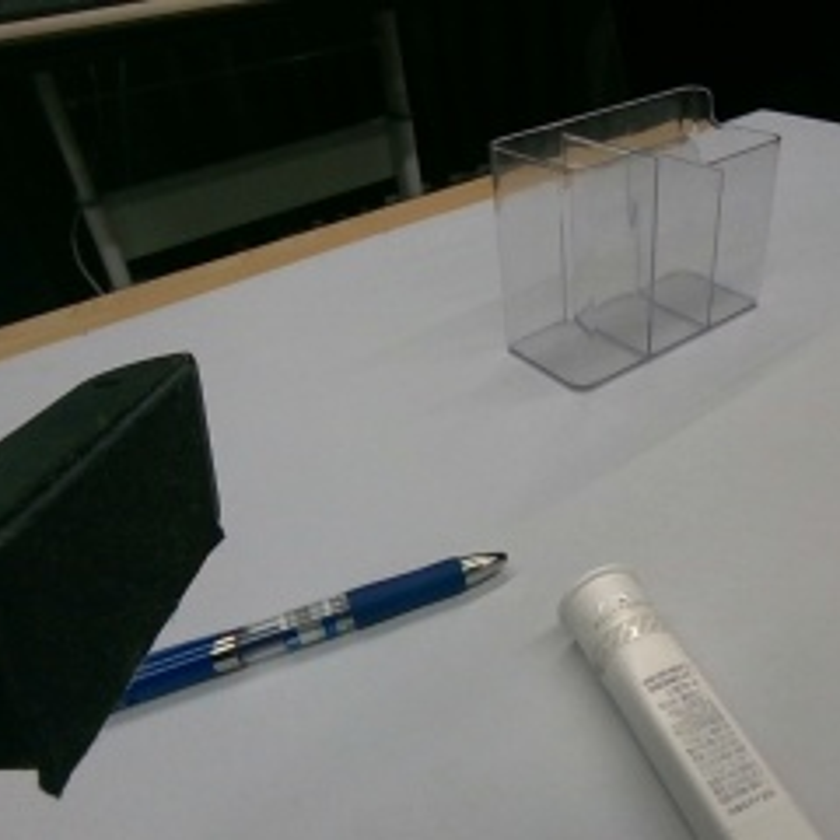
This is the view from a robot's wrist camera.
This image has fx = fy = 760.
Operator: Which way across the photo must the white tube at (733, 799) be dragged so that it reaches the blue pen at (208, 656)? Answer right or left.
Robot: left
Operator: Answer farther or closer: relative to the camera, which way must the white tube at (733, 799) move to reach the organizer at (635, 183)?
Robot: farther
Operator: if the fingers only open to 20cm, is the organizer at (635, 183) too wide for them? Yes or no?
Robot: no
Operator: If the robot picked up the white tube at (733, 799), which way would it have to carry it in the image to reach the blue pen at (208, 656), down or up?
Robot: up
